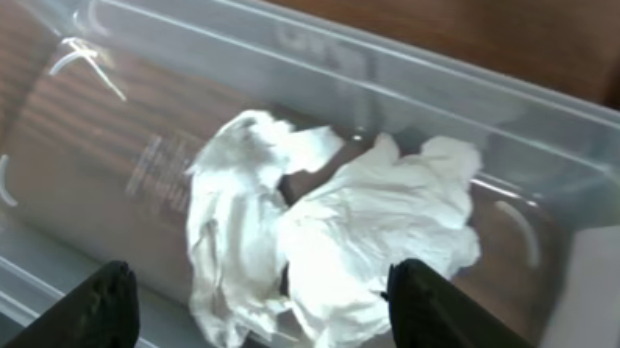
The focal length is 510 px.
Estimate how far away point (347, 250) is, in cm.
21.7
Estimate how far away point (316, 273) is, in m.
0.217
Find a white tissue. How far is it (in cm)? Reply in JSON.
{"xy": [384, 216], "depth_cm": 22.4}
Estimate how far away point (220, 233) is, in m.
0.223
